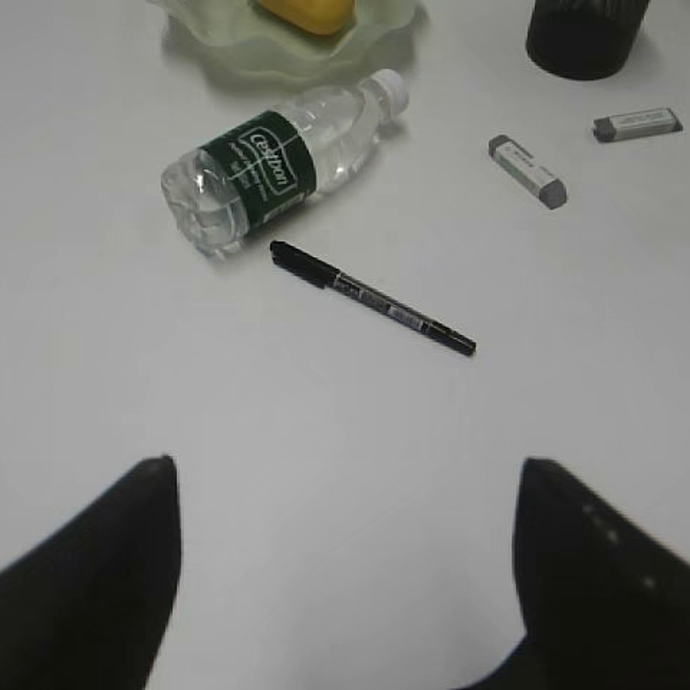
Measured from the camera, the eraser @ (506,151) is 47.8 centimetres away.
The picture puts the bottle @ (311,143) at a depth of 43.3 centimetres.
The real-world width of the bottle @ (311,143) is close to 5.5 centimetres.
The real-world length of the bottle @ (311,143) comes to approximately 17.7 centimetres.
